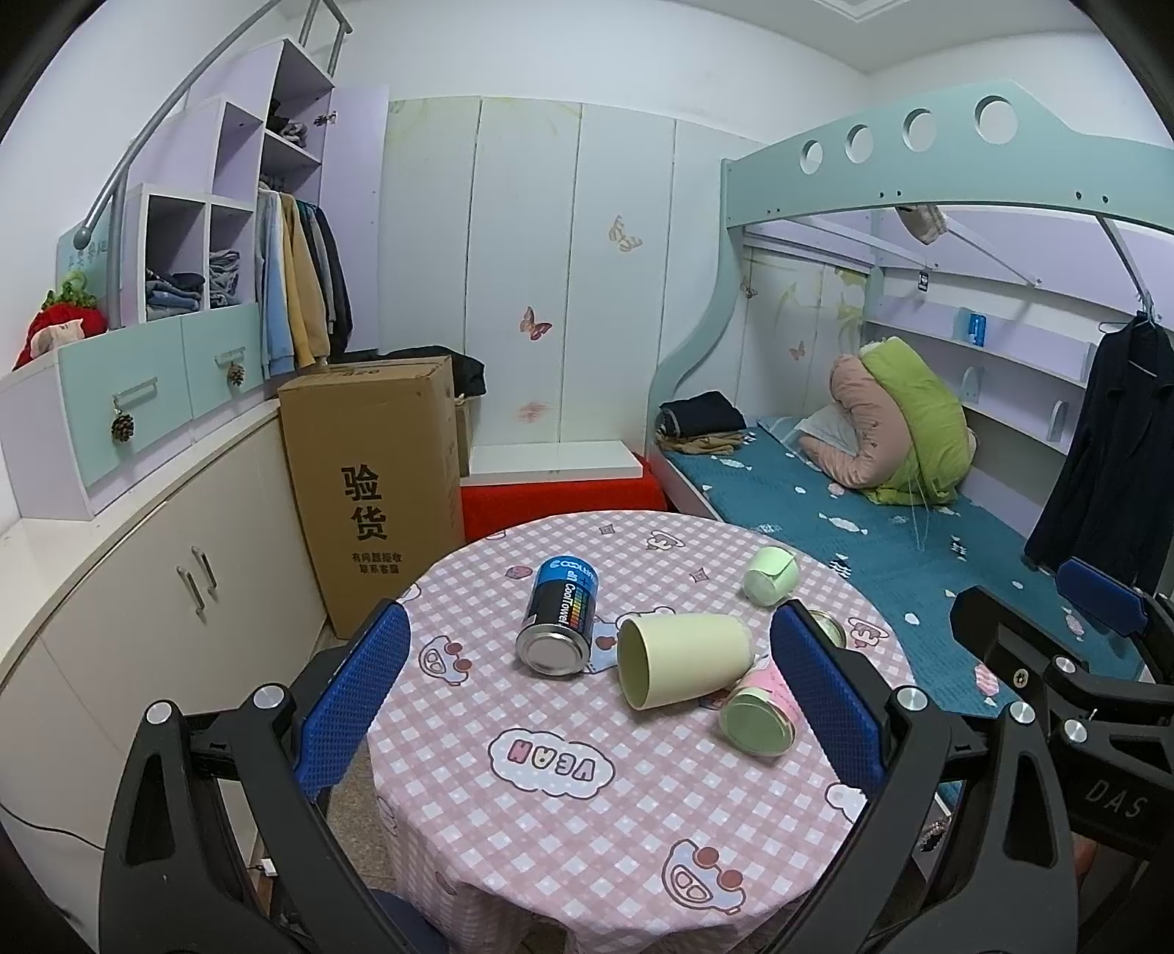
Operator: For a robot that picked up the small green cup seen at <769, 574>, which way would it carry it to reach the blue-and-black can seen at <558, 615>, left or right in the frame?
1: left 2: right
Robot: 1
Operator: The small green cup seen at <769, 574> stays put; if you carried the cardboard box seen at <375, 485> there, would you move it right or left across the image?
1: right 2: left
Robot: 1
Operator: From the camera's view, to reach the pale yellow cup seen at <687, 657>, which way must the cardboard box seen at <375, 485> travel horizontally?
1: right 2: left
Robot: 1
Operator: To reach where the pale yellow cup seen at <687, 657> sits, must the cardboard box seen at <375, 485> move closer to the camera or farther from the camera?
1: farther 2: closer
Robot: 2
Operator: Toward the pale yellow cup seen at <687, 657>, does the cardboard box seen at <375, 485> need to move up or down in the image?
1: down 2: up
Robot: 1
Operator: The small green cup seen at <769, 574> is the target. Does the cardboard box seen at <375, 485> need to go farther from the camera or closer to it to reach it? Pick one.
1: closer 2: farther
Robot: 1
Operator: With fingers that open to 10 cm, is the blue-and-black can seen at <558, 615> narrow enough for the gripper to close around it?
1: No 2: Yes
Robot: 2
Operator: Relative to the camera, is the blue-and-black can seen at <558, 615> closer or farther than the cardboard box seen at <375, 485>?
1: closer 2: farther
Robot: 1
